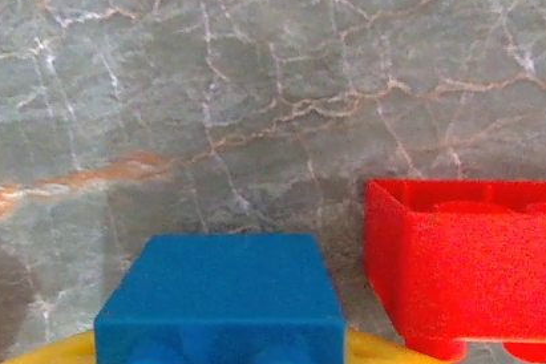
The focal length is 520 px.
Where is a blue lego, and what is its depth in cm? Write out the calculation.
Location: (221, 327)
Edges: (97, 357), (343, 357)
Apparent span = 343 − 97 = 246 px
Real span ≈ 3.1 cm
Distance = focal length × real span ÷ apparent span = 520 × 3.1 ÷ 246 = 6.6 cm
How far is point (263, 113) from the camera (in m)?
0.105
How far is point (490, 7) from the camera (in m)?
0.100
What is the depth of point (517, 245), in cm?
7.3
